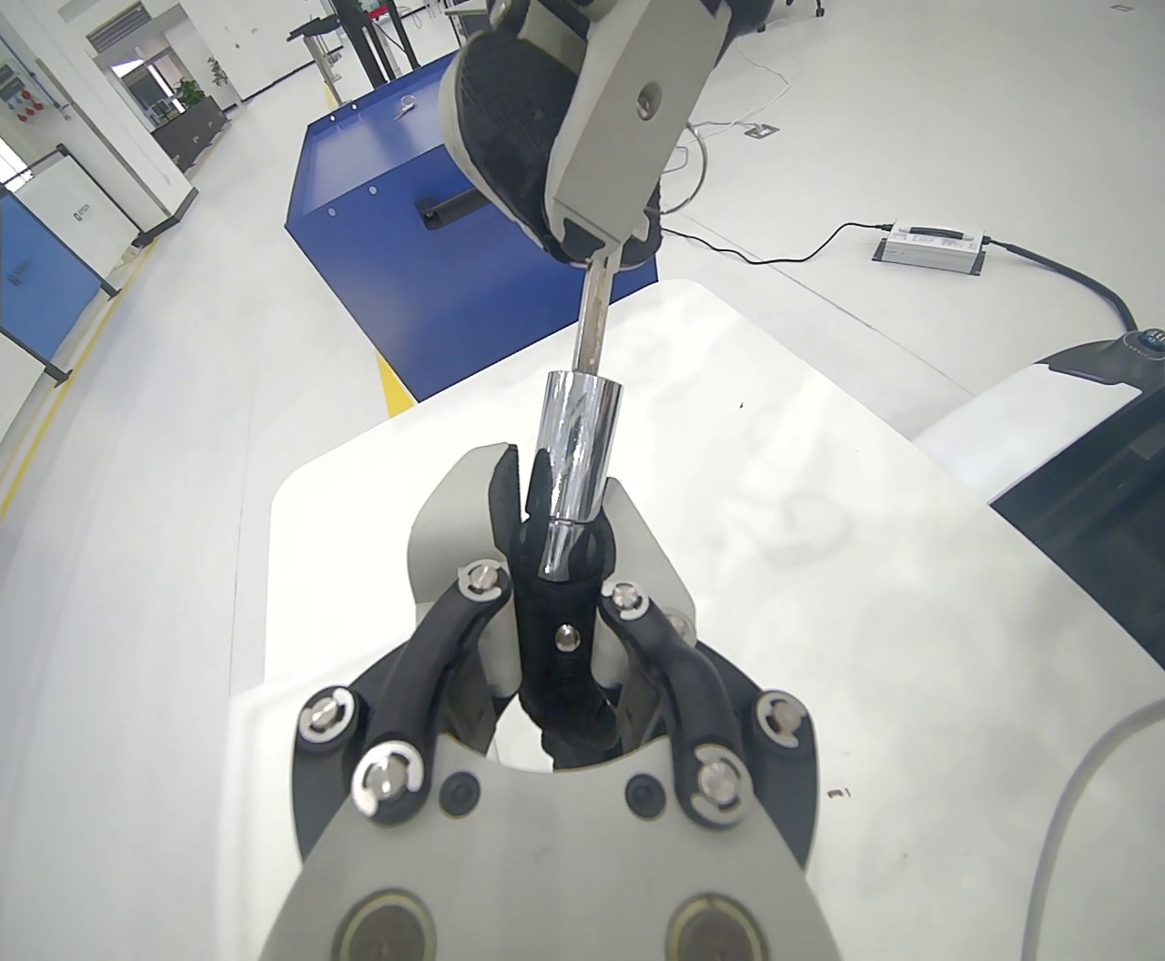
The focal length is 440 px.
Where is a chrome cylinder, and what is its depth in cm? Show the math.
Pixel: (580, 405)
Edge pixels: (551, 580), (586, 373)
Span in pixels = √((586 − 551)² + (580 − 373)²) = 210 px
Real span ≈ 5.1 cm
Distance = focal length × real span / span in pixels = 440 × 5.1 / 210 = 10.7 cm
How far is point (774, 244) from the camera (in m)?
1.51
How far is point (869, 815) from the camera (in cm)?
23.0
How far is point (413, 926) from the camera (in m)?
0.05
